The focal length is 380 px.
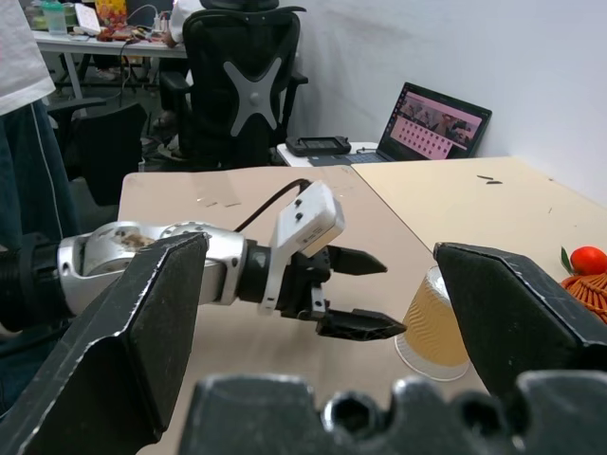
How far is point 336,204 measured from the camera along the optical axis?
268 millimetres

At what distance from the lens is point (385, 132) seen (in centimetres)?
115.5

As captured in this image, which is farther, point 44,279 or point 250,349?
point 250,349

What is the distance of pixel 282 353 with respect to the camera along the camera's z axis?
341 mm

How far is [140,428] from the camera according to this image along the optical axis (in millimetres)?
67

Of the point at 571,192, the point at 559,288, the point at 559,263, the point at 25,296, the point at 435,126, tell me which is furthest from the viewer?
the point at 435,126

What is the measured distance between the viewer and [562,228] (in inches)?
23.16

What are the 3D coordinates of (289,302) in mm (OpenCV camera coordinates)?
(-8, 62, 300)

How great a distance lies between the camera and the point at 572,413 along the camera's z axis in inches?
1.83

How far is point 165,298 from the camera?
71 mm

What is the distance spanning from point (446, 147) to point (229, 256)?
0.832 metres

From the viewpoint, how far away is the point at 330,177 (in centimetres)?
66.7

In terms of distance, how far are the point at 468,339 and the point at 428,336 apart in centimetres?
25.3

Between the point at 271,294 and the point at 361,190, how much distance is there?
0.394m

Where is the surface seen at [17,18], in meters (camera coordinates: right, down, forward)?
(-0.563, -0.412, 0.744)

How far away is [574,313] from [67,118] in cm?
134.3

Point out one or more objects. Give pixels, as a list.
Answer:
- office chair [248,85]

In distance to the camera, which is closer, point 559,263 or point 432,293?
point 432,293
